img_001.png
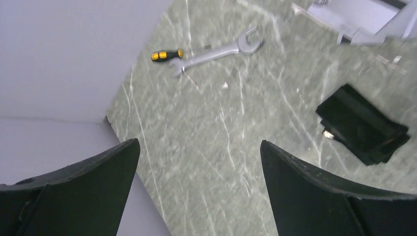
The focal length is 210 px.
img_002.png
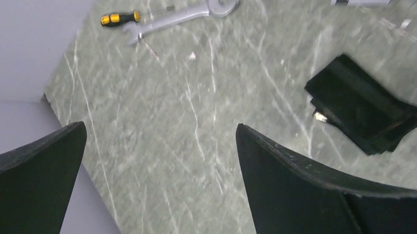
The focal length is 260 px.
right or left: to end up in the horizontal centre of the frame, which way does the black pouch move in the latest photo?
left

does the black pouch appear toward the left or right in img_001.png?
right

